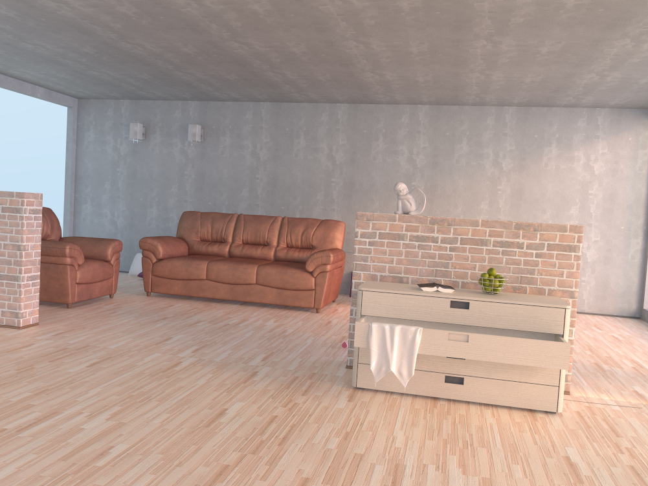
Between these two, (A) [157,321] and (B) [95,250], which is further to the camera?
(B) [95,250]

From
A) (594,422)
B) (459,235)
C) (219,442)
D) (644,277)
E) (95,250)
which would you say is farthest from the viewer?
(644,277)

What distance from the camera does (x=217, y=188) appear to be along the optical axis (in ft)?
26.0

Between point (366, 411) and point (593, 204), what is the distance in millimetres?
5061

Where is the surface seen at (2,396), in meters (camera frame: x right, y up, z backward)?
(-1.65, -0.79, -2.94)

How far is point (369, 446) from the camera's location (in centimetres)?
259

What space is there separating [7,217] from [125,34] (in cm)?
184

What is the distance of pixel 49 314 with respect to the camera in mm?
5026

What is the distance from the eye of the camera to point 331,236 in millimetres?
6558

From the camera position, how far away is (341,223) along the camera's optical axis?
6657 millimetres

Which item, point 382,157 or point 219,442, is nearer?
point 219,442

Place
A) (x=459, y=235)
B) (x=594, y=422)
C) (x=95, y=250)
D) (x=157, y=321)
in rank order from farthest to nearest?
1. (x=95, y=250)
2. (x=157, y=321)
3. (x=459, y=235)
4. (x=594, y=422)

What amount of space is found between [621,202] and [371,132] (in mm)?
3130

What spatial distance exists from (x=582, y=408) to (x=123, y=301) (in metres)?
4.40

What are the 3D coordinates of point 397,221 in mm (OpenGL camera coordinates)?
(484, 140, -3767)

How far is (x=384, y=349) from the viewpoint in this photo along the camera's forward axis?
313 centimetres

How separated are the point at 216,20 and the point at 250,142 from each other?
339cm

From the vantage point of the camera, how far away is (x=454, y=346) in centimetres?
307

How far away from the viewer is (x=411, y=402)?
324cm

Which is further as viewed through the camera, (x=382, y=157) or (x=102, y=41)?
(x=382, y=157)

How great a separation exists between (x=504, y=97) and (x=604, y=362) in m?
3.30

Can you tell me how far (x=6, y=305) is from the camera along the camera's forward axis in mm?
4443

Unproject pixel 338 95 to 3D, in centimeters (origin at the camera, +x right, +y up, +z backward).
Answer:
(17, 180, -699)
